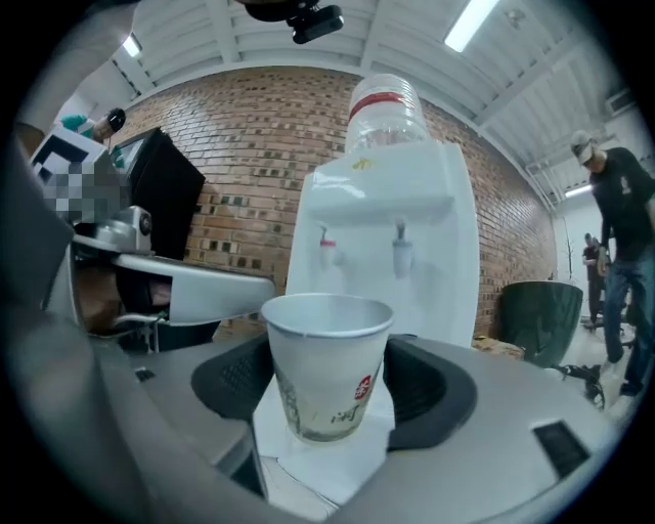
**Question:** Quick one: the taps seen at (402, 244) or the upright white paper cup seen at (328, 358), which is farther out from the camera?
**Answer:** The taps

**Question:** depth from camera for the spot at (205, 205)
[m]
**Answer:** 0.660 metres

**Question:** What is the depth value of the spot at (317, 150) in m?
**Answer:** 0.765 metres

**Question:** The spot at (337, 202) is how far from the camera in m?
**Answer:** 0.253 metres

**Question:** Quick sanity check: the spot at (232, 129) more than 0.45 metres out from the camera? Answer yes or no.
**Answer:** Yes

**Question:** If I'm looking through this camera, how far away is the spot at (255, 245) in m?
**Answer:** 0.679 metres

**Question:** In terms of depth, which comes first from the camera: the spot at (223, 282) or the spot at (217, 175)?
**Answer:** The spot at (223, 282)

